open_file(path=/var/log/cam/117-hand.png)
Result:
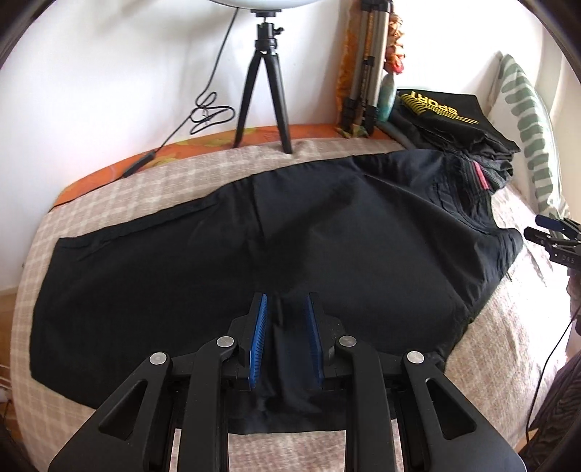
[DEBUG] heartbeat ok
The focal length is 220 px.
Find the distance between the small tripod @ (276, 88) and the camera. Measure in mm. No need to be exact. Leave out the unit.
262
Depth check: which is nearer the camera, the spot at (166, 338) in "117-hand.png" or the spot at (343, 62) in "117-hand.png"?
spot at (166, 338) in "117-hand.png"
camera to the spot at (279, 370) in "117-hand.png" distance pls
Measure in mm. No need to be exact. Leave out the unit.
135
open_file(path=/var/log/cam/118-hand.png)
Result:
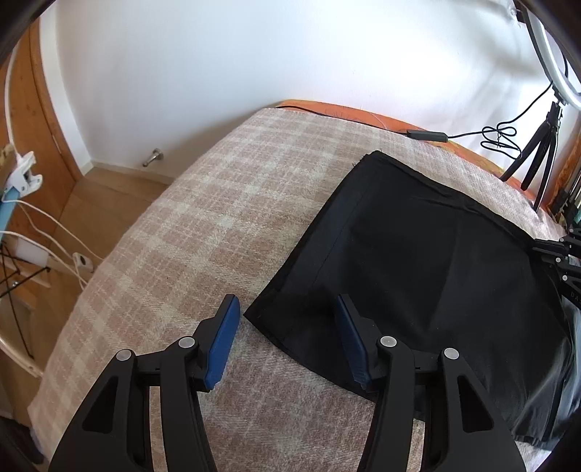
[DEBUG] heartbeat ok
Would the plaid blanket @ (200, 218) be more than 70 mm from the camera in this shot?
yes
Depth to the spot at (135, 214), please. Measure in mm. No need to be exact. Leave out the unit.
708
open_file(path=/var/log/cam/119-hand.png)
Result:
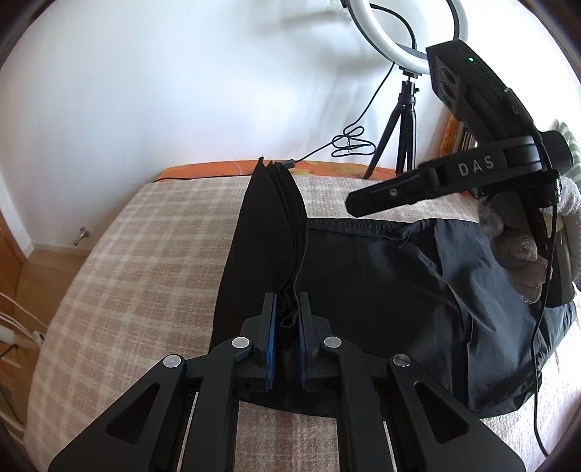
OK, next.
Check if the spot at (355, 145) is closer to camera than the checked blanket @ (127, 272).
no
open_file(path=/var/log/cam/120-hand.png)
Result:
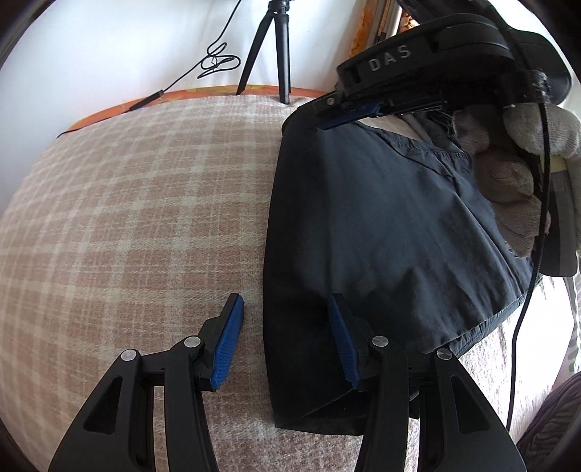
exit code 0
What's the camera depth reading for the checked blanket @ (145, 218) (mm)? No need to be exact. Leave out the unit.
151
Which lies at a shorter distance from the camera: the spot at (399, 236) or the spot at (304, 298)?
spot at (304, 298)
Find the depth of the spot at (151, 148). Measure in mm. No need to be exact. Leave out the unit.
206
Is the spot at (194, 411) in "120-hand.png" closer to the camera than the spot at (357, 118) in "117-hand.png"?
yes
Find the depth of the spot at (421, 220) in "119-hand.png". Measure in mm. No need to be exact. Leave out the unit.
280
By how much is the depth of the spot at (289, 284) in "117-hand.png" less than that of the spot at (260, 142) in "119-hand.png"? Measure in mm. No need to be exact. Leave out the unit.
265
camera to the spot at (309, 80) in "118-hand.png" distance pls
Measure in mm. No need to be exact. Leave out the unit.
358
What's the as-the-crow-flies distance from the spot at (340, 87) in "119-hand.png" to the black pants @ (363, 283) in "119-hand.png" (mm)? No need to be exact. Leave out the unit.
378
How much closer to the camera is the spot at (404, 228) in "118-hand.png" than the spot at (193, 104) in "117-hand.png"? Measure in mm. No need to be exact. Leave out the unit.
177
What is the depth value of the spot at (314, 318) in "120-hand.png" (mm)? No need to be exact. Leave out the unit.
117
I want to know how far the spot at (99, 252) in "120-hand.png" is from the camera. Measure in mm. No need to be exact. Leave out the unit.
129
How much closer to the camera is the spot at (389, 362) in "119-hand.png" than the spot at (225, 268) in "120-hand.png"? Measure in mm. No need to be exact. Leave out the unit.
75
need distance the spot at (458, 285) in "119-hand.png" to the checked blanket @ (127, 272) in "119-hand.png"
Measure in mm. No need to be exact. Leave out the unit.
396
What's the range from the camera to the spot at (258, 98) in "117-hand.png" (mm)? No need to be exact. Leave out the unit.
352
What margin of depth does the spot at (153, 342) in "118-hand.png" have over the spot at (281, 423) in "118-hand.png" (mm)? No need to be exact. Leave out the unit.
25
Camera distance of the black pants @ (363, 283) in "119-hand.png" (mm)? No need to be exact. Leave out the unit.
207
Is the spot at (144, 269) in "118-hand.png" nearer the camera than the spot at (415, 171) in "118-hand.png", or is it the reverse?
spot at (144, 269) in "118-hand.png"
